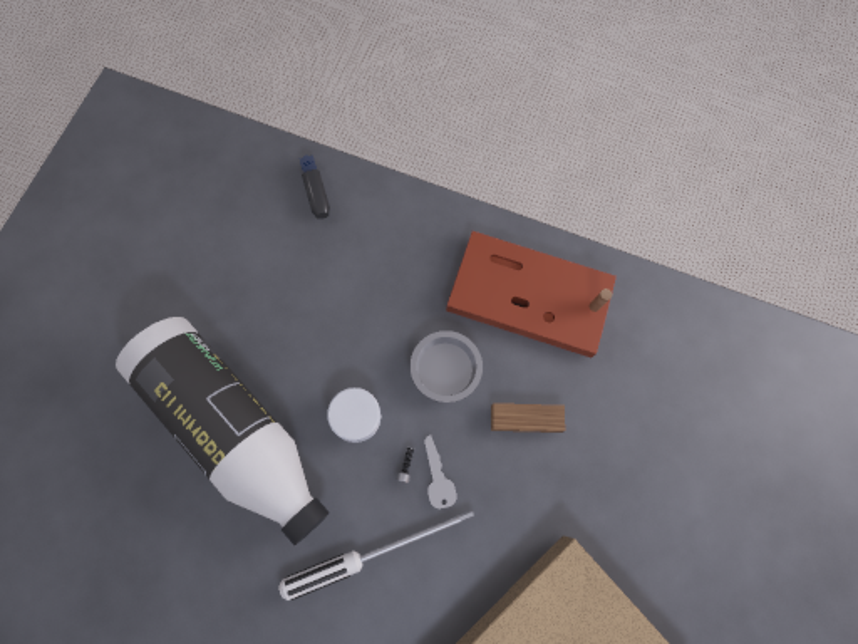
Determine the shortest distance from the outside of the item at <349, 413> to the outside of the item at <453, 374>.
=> 3 cm
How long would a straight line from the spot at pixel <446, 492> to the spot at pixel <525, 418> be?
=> 8 cm
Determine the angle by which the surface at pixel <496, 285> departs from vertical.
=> 90°
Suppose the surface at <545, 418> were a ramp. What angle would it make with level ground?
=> 0°
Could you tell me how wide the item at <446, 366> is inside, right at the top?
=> 4 cm
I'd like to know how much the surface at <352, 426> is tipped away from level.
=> 0°
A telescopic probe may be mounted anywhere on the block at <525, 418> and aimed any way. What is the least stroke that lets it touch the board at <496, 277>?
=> 4 cm
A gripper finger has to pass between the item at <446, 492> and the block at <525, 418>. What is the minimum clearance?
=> 4 cm
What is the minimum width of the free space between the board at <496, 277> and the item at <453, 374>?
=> 2 cm
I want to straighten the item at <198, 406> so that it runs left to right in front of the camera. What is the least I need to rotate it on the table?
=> 46°
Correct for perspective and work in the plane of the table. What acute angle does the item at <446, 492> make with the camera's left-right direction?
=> 77°
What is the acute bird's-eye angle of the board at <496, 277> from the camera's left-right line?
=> 18°
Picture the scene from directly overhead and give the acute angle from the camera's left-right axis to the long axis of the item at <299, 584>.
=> 21°
